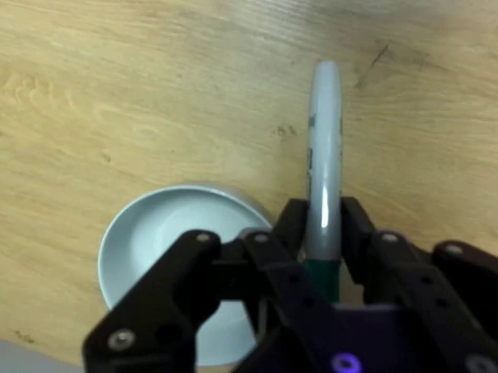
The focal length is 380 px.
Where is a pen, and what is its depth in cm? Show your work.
Pixel: (325, 151)
Edges: (308, 181), (340, 182)
Apparent size = sqrt((340 - 308)^2 + (182 - 181)^2) = 32 px
Actual size: about 1.3 cm
Distance from the camera = focal length * actual size / apparent size = 380 * 1.3 / 32 = 15.4 cm
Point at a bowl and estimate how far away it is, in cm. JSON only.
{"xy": [117, 248], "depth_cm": 36.9}
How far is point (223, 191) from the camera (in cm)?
32.2
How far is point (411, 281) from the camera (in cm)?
9.7
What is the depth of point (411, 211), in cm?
36.4
